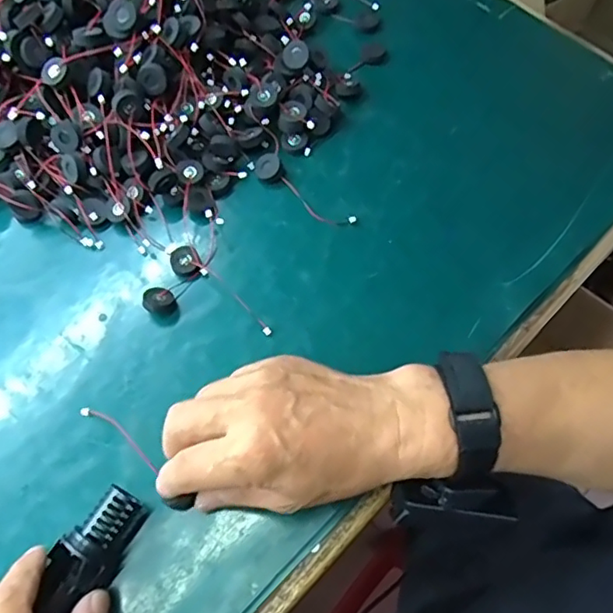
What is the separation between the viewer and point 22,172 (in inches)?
16.75

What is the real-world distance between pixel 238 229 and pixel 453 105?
216 mm

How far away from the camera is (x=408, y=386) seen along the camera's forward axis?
32.2 cm

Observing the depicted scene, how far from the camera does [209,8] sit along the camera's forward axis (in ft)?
1.52

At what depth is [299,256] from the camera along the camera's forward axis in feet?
1.39

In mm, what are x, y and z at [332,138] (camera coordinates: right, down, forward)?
(21, -136, 466)

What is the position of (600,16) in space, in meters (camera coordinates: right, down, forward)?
(0.541, -0.534, 1.059)

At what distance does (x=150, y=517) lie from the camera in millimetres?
349

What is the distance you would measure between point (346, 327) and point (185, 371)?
11.5cm

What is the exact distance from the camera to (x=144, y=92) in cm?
41.9

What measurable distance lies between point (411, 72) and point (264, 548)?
0.39 m

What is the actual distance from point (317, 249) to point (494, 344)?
0.14 m

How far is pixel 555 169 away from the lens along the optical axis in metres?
0.46

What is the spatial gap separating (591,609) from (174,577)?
23.1 centimetres

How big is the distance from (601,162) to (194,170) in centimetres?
32.2

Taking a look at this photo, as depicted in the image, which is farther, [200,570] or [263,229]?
[263,229]

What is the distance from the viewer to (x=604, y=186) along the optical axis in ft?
1.48

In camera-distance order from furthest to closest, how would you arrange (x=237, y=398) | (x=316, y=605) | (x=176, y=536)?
(x=316, y=605), (x=176, y=536), (x=237, y=398)

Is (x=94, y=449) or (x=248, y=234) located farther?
(x=248, y=234)

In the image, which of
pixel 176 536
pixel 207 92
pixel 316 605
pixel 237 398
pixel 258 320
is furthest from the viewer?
pixel 316 605

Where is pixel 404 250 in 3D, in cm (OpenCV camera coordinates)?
(7.3, -4.2, 42.4)

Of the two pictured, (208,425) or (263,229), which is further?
(263,229)

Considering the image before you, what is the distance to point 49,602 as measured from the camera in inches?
12.09
